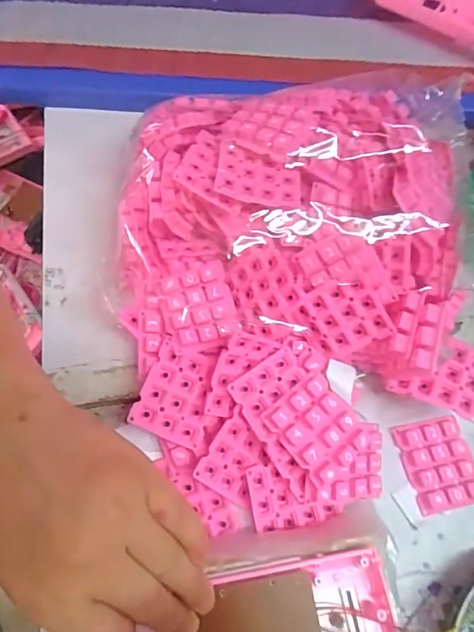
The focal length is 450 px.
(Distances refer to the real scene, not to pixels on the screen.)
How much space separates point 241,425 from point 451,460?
0.491ft

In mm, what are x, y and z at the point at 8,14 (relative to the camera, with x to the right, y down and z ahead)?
(-242, -320, 466)

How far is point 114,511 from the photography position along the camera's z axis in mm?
192

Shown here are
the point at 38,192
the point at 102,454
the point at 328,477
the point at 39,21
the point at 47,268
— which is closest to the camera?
the point at 102,454

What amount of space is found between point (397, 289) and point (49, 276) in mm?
261

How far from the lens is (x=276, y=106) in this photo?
32.5 cm

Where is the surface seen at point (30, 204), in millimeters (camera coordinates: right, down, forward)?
(-361, -194, 771)

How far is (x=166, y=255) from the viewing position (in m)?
0.332

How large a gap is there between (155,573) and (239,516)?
97 millimetres

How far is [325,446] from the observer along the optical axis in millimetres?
284

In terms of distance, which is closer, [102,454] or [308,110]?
[102,454]

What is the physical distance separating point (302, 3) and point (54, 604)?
553mm

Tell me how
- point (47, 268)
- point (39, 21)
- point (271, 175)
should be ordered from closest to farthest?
point (271, 175) < point (47, 268) < point (39, 21)

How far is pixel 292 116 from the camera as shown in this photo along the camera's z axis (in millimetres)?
318

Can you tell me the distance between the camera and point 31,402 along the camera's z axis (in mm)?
215

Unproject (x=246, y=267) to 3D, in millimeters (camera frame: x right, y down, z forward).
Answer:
(6, -33, 308)

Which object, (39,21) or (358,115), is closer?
(358,115)

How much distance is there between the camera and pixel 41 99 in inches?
16.56

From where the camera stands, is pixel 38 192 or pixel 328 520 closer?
pixel 328 520

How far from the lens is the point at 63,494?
0.190 metres

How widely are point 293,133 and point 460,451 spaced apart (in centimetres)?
25.0

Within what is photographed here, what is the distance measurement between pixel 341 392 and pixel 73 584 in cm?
19.2

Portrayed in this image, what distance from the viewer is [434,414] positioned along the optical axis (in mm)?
337
